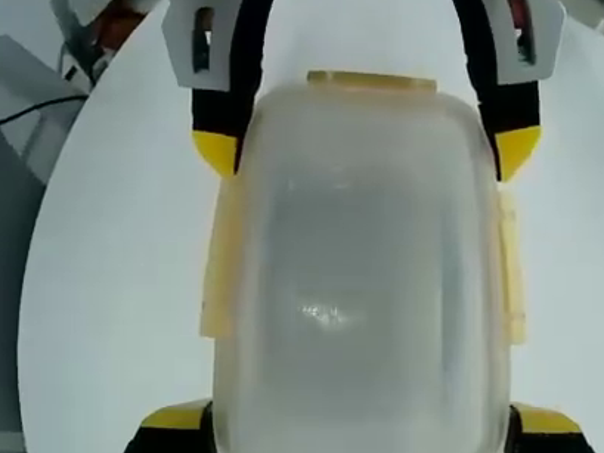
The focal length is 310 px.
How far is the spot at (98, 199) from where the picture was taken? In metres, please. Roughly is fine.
0.22 metres
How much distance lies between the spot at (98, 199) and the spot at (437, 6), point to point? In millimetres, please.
398 millimetres
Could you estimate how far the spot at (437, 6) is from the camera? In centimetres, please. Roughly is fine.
28 centimetres
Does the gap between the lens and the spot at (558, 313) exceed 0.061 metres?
Yes
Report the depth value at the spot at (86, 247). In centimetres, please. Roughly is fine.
21 centimetres
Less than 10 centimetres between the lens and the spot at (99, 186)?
No
